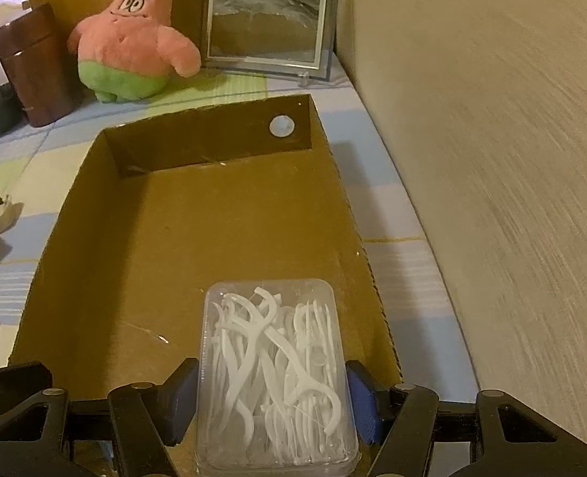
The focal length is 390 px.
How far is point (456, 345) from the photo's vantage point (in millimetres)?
260

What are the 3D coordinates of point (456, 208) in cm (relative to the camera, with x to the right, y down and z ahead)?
(11.6, -2.3, 27.0)

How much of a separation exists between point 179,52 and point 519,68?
0.467 m

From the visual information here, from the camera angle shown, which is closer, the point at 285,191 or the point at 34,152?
the point at 285,191

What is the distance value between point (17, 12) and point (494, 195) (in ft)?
4.701

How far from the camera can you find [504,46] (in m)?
0.174

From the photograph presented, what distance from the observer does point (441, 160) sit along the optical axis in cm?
28.9

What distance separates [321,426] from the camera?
11.3cm

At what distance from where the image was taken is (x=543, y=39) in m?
0.140

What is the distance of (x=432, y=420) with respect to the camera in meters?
0.077

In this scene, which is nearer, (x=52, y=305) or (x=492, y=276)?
(x=492, y=276)

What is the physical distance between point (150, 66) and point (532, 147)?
504mm

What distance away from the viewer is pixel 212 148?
403mm

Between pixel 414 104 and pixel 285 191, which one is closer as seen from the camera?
pixel 414 104

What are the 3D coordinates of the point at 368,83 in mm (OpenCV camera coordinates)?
(95, -195, 473)

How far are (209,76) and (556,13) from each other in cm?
54.1

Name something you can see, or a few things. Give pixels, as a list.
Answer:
- clear floss-pick case [276, 379]

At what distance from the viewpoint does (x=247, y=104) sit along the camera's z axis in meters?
0.379
